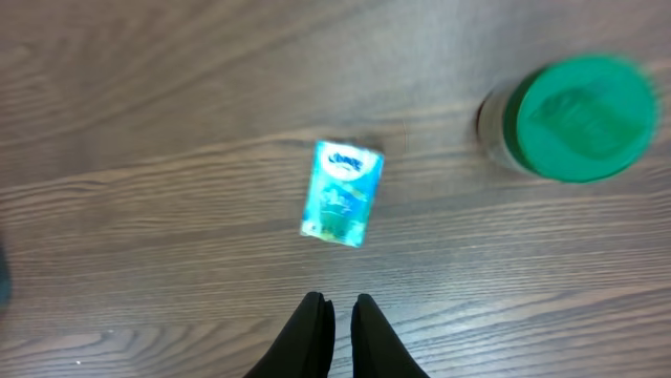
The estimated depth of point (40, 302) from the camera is 351 millimetres.
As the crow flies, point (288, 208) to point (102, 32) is 222 millimetres.
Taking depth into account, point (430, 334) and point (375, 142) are 171 millimetres apart.
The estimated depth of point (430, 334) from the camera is 292 millimetres.
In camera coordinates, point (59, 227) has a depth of 332 millimetres.
